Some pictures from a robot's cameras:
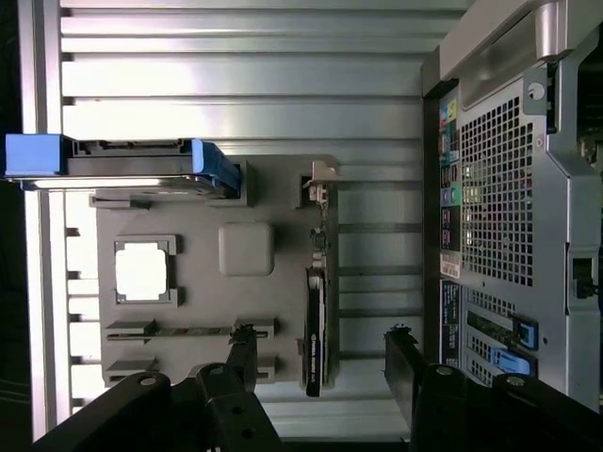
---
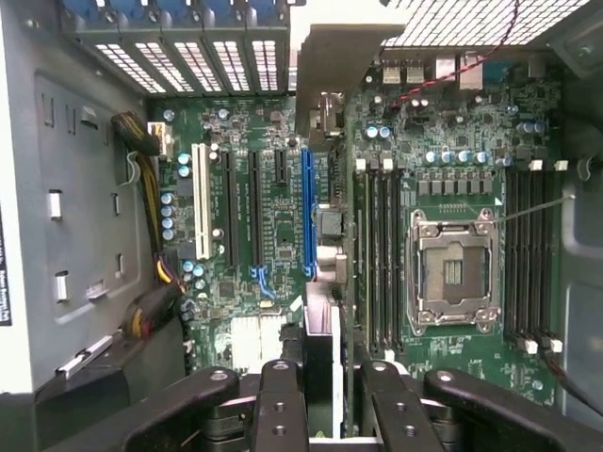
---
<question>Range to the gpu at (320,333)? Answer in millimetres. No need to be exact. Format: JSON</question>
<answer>{"estimate_mm": 118}</answer>
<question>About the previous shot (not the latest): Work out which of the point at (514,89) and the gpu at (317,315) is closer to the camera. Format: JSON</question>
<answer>{"estimate": "point at (514,89)"}</answer>
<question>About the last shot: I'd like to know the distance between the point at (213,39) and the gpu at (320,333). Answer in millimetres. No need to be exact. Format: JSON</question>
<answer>{"estimate_mm": 156}</answer>
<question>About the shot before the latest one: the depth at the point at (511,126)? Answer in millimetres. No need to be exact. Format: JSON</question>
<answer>{"estimate_mm": 227}</answer>
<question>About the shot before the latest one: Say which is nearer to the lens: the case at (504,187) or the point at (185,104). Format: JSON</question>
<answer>{"estimate": "case at (504,187)"}</answer>
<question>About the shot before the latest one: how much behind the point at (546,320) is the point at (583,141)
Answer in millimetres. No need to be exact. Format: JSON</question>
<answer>{"estimate_mm": 133}</answer>
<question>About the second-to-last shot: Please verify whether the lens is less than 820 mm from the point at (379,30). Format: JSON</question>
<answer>{"estimate": true}</answer>
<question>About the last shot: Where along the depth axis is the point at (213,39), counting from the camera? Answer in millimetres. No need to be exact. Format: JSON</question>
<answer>{"estimate_mm": 187}</answer>
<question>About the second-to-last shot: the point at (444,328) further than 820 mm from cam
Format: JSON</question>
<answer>{"estimate": false}</answer>
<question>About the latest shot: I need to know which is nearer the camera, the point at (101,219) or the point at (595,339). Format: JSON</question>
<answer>{"estimate": "point at (101,219)"}</answer>
